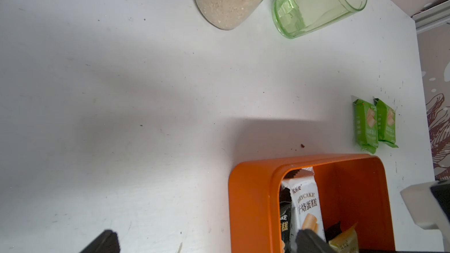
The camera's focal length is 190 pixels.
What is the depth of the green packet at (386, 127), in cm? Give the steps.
Physical span ~ 7.4 cm
Edges: (384, 102), (389, 145)
Span in pixels = sqrt((389 - 384)**2 + (145 - 102)**2) = 43 px
Distance from the camera = focal length * physical span / span in pixels = 190 * 7.4 / 43 = 32.7 cm
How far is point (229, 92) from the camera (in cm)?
20.5
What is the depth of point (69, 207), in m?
0.130
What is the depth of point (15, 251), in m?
0.116
